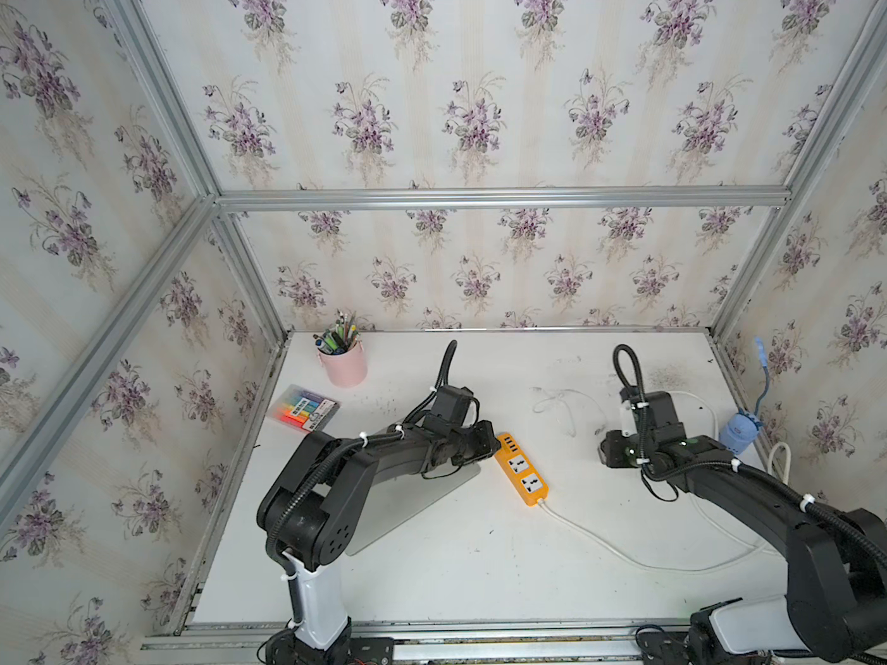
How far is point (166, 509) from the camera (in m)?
0.828
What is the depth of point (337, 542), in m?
0.513
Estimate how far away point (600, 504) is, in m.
0.915
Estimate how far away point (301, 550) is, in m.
0.489
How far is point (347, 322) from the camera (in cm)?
103.5
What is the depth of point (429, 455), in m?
0.705
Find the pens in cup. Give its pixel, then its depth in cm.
(344, 335), 104.9 cm
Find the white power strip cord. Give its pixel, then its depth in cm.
(546, 524), 89.7 cm
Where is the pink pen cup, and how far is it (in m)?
(348, 369), 1.043 m
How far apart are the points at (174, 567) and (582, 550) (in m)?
0.748
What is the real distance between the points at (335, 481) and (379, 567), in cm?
62.7
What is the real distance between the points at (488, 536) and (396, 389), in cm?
41.0
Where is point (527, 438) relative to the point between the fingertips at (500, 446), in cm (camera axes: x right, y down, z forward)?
5.9, -1.2, 3.8
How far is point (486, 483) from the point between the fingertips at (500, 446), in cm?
8.0
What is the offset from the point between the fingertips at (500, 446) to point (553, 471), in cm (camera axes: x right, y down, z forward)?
10.8, 5.1, -0.4
